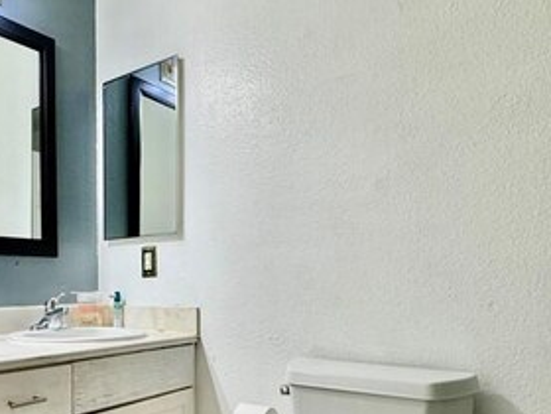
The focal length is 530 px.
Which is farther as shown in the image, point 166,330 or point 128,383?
point 166,330

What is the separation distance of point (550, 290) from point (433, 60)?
0.63m

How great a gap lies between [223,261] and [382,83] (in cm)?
69

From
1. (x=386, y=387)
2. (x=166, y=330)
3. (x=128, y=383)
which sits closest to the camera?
(x=386, y=387)

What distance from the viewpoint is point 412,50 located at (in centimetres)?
156

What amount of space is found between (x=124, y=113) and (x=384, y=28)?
38.9 inches

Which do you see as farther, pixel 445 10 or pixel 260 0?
pixel 260 0

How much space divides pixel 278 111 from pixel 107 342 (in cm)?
87

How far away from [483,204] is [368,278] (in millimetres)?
326

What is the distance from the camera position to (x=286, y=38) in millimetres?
1750

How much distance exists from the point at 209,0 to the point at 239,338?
1135mm

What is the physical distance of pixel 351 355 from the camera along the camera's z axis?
150 centimetres

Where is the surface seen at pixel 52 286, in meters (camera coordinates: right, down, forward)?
(-0.85, 0.30, 1.89)

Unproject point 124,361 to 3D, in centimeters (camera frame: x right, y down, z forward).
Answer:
(-45, 46, 148)

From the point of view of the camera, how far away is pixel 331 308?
1.56 meters

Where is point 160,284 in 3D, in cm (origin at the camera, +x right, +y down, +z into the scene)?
(-43, 29, 189)

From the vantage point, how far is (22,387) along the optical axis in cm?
116

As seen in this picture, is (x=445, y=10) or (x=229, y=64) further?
(x=229, y=64)

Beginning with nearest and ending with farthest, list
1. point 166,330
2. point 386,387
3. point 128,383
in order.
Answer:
point 386,387 → point 128,383 → point 166,330

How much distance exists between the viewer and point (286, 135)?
170 centimetres

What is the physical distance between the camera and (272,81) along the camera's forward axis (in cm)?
175

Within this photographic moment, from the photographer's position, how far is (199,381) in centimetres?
176

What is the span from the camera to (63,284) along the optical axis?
1932 mm
